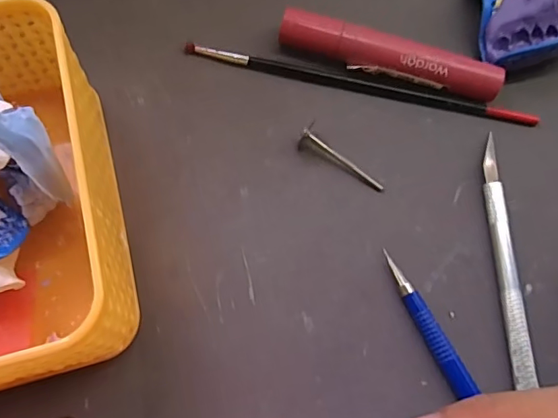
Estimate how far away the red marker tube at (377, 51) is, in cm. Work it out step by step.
Opposite edges: (280, 24), (502, 88)
Physical size parallel to the image plane ~ 11.1 cm
Size in the image = sqrt((502 - 280)**2 + (88 - 24)**2) = 231 px
Focal length ~ 490 px
Depth = focal length * physical size / size in the image = 490 * 11.1 / 231 = 23.5 cm
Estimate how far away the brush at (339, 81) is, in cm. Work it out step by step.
Opposite edges: (183, 46), (536, 116)
Physical size parallel to the image plane ~ 17.6 cm
Size in the image = sqrt((536 - 183)**2 + (116 - 46)**2) = 360 px
Depth = focal length * physical size / size in the image = 490 * 17.6 / 360 = 24.0 cm
